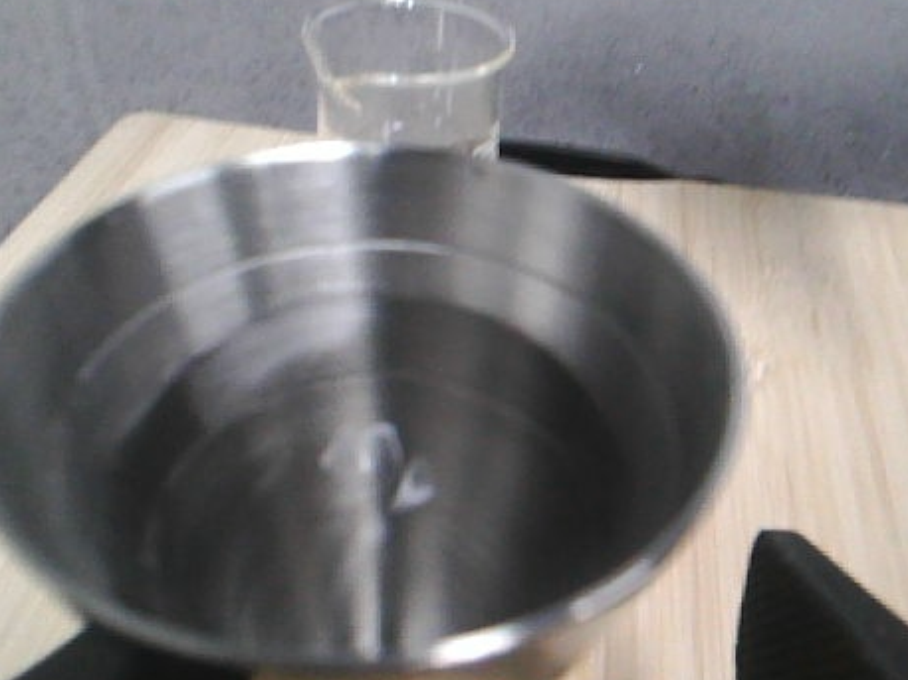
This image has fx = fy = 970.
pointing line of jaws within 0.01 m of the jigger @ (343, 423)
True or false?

False.

